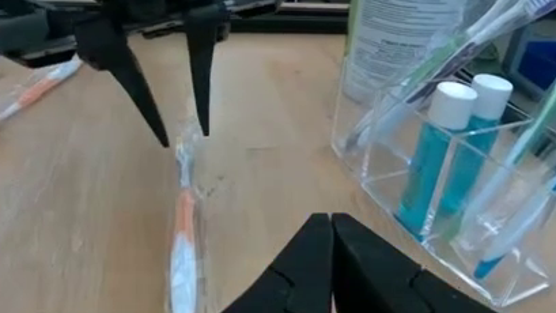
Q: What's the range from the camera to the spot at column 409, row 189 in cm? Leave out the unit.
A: 27.7
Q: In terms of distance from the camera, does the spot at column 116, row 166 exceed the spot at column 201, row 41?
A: Yes.
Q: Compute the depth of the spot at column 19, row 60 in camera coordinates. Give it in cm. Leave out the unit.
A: 26.5
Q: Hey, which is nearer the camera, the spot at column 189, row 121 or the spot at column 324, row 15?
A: spot at column 189, row 121
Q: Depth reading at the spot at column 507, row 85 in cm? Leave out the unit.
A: 26.0
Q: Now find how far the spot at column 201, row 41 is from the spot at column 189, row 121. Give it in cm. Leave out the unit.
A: 12.8
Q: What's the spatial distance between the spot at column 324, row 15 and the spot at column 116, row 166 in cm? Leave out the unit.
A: 43.6
